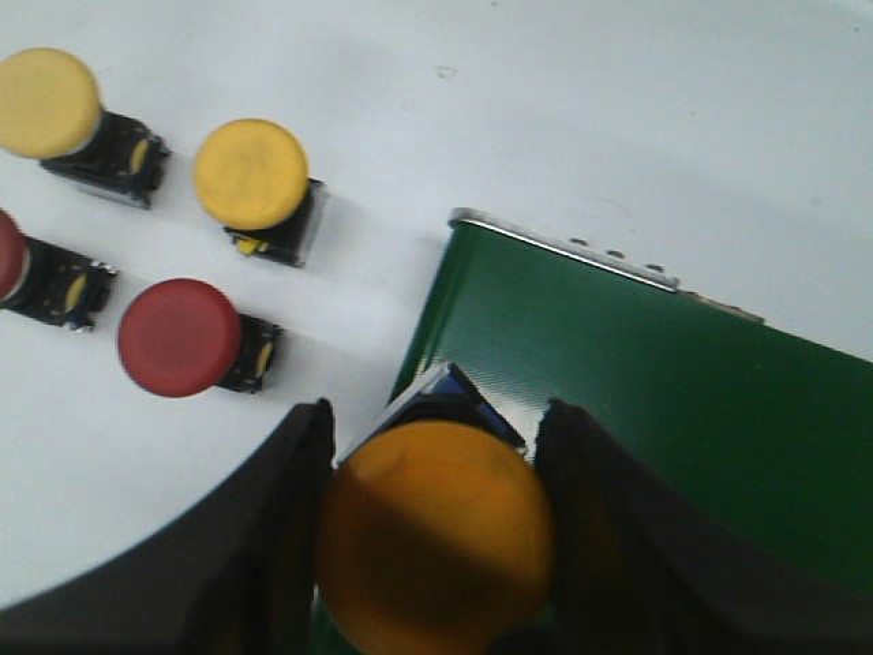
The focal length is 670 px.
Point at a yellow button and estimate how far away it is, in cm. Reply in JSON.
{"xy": [49, 94], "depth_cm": 22.5}
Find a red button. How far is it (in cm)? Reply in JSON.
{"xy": [180, 333], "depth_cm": 21.6}
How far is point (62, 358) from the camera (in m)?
0.287
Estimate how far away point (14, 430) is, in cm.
28.2
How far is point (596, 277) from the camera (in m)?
0.231
